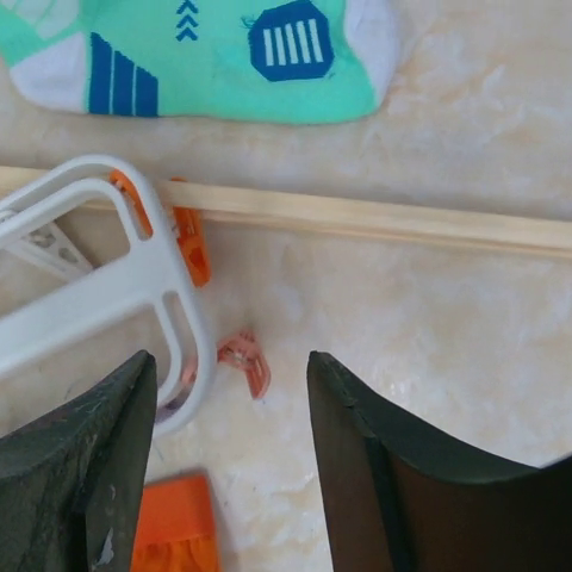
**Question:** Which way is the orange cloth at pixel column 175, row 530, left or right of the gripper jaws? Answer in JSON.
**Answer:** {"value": "left"}

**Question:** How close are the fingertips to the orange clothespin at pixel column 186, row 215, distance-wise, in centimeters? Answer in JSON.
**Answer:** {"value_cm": 13.7}

